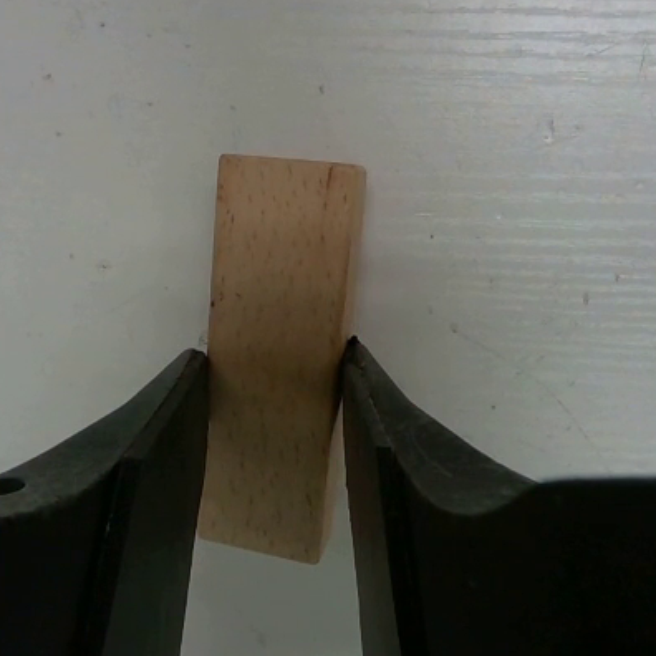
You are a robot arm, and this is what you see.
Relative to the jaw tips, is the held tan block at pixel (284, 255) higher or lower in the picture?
higher
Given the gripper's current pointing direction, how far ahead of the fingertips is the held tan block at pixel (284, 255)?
0.4 in
